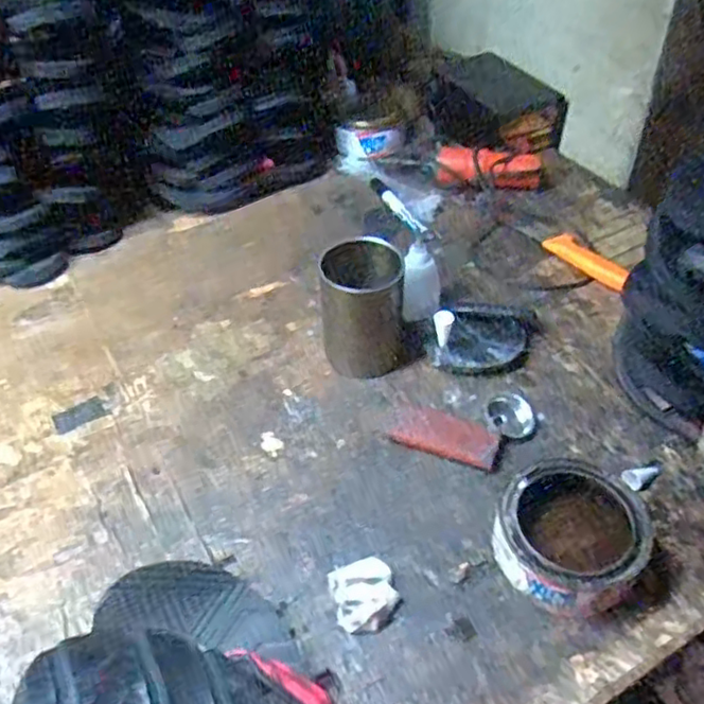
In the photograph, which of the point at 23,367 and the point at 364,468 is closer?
the point at 364,468

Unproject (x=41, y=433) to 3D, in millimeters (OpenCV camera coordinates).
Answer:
(-283, 74, 639)

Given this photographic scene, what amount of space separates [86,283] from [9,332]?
0.326ft

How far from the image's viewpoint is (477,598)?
51.4 centimetres

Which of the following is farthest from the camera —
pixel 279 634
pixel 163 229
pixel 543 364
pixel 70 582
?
pixel 163 229

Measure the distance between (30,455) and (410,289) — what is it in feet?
1.241

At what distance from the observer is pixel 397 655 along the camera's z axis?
1.607 feet

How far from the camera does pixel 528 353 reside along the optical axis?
2.241ft

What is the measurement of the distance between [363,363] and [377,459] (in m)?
0.103

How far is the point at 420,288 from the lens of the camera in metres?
0.689

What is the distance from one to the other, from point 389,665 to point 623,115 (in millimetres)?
700

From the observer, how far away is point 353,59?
0.988 metres

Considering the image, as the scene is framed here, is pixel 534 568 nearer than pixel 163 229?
Yes

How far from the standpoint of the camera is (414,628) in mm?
502

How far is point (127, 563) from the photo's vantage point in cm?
54.1

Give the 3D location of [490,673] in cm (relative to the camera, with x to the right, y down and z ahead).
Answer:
(9.4, 21.9, 47.7)

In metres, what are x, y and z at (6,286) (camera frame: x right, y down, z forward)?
(-0.390, -0.074, 0.791)

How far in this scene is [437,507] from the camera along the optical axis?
57.3 centimetres

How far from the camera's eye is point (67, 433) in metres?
0.635

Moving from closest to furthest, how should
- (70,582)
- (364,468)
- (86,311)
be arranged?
(70,582) < (364,468) < (86,311)

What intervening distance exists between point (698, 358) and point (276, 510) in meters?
0.359

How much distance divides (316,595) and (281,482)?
4.13 inches

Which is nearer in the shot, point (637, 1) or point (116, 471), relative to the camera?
point (116, 471)
